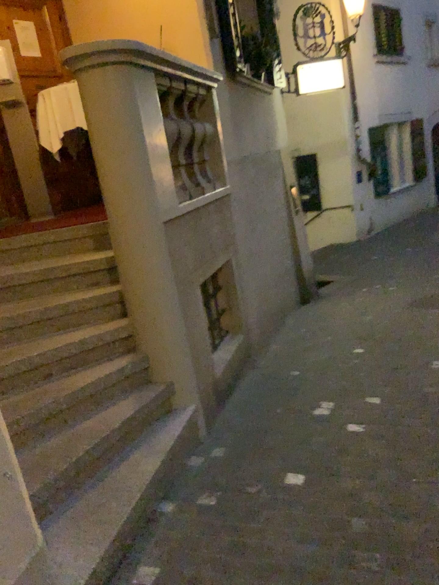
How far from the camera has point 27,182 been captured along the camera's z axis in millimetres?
4277

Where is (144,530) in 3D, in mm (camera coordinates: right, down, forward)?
(-335, 1101, 2201)

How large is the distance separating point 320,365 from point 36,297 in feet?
7.74

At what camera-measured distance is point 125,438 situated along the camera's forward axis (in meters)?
2.57

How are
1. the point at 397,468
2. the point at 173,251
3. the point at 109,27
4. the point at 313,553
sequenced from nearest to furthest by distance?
1. the point at 313,553
2. the point at 397,468
3. the point at 173,251
4. the point at 109,27

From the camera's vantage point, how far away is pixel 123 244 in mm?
2666

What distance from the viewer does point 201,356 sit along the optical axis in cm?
304

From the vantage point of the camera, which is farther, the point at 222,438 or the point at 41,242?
the point at 41,242

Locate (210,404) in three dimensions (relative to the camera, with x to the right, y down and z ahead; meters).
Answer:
(-0.05, 0.75, 3.10)

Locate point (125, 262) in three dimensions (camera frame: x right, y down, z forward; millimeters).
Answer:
(-514, -129, 2709)

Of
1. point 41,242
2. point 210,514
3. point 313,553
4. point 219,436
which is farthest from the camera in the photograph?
point 41,242

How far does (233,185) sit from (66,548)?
298 centimetres

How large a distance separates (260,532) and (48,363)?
1395 mm

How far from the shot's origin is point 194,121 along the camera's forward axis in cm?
345

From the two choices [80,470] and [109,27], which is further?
[109,27]

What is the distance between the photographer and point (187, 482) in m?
2.55

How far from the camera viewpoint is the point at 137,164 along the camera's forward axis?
2.51 meters

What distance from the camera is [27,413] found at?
2400mm

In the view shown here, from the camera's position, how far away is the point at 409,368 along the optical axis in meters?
3.84

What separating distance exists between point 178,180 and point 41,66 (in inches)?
95.9

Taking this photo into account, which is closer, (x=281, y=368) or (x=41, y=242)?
(x=41, y=242)

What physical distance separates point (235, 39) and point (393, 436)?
11.2 ft

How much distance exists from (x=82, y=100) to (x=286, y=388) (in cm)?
243
